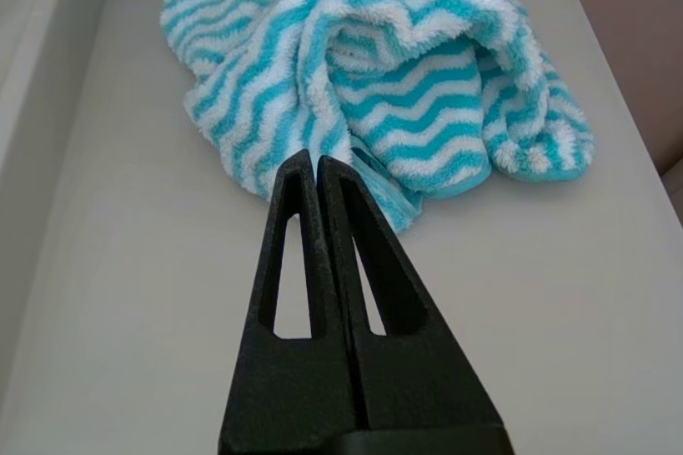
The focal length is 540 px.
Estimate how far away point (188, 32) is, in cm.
33.4
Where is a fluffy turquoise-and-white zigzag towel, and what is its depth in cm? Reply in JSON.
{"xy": [362, 53], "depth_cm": 27.5}
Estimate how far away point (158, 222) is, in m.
0.311
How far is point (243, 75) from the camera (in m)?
0.284
